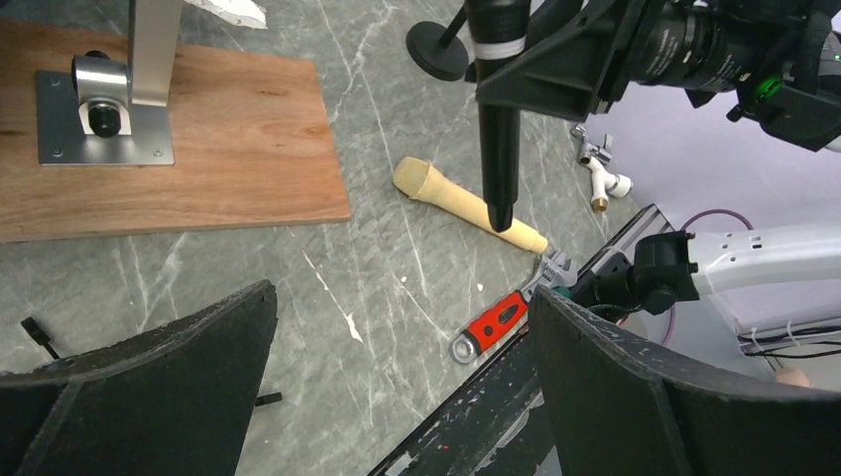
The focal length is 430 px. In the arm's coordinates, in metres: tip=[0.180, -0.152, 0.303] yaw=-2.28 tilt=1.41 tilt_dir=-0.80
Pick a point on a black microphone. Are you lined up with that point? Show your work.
Black microphone: pixel (500, 47)
Where the gripper would land if it went straight down: (261, 398)
Gap right in the image: about 0.077 m
Gap up in the image: about 0.198 m
Image right, in the arm's axes = (cos(yaw), sin(yaw)) = (cos(-2.28), sin(-2.28)) = (-0.651, -0.759)
Image up, in the arm's axes = (-sin(yaw), cos(yaw)) = (0.759, -0.651)
Move = gap right * image right + gap up * image up = 0.077 * (-0.651, -0.759) + 0.198 * (0.759, -0.651) = (0.100, -0.187) m
New position = tip + move = (0.180, -0.152) + (0.100, -0.187) = (0.280, -0.339) m
Distance to move = sqrt(0.100^2 + (-0.187)^2) = 0.212 m
Lined up (within 0.02 m)? 0.212 >= 0.02, so no
